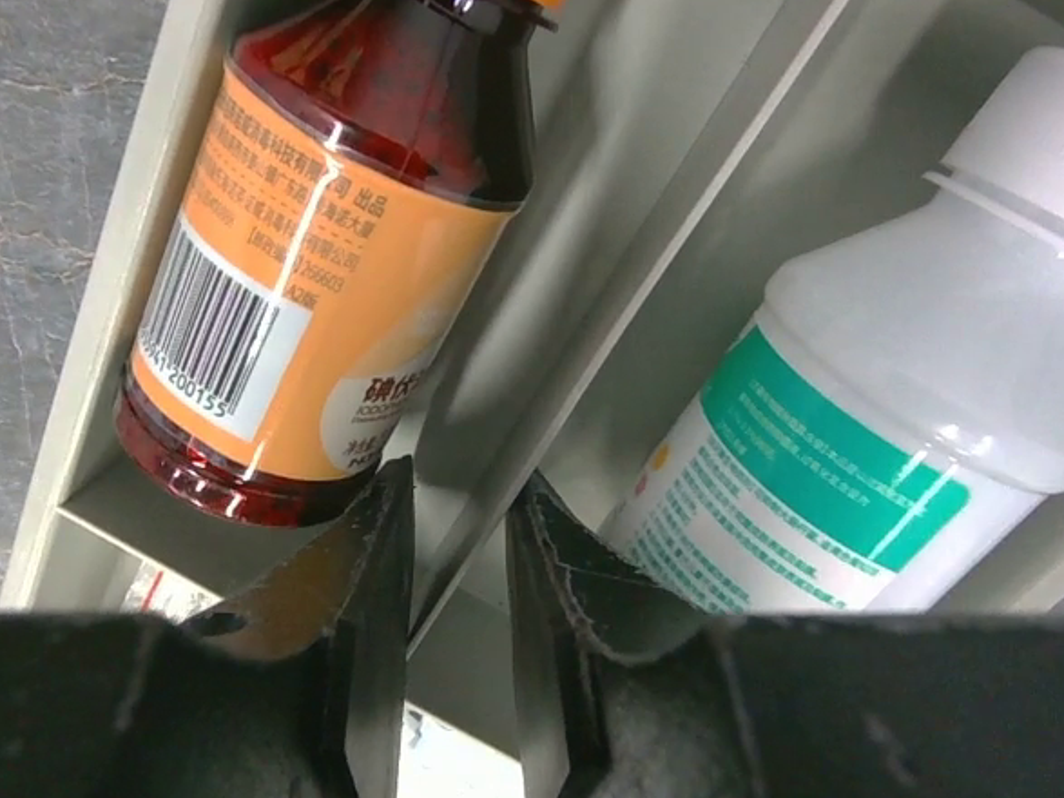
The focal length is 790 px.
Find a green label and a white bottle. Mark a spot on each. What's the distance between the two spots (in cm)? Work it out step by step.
Green label: pixel (852, 483), depth ≈ 9.5 cm
White bottle: pixel (890, 419), depth ≈ 9.3 cm
Gap across the image ≈ 0.9 cm
Depth gap = 9.5 − 9.3 = 0.2 cm
Straight-line distance = √(gap across the image² + depth gap²) = √(0.9² + 0.2²) = 0.9 cm
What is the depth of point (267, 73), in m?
0.092
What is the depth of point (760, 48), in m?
0.114
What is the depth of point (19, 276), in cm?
16.1
